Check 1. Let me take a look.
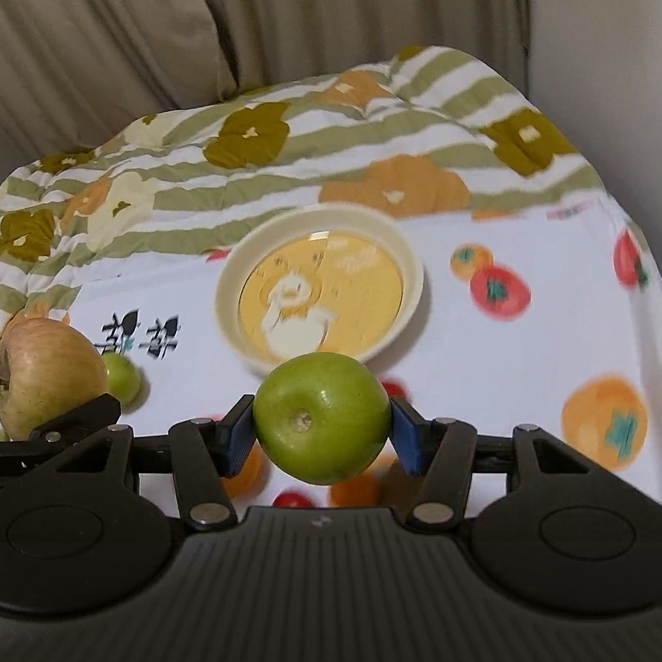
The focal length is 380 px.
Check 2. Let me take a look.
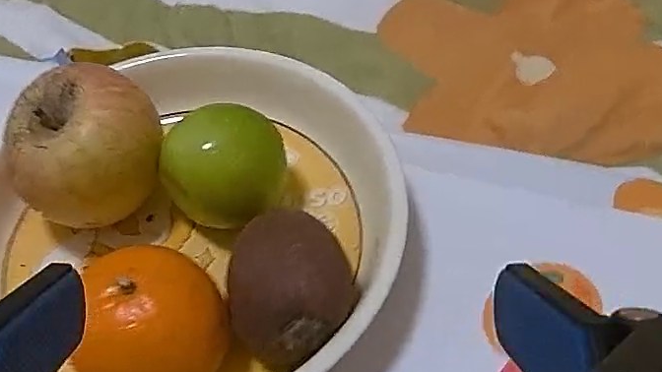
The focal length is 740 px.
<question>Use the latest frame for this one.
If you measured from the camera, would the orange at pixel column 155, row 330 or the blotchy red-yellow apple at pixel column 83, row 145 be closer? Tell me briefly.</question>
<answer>The orange, it seems.</answer>
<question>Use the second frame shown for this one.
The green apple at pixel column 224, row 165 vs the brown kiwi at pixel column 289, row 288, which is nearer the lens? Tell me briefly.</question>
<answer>the brown kiwi</answer>
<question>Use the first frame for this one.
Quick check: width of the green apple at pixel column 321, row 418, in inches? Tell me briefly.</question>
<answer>1.7 inches, roughly.</answer>
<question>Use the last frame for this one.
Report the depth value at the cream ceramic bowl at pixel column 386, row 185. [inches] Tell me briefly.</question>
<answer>About 11.5 inches from the camera.</answer>
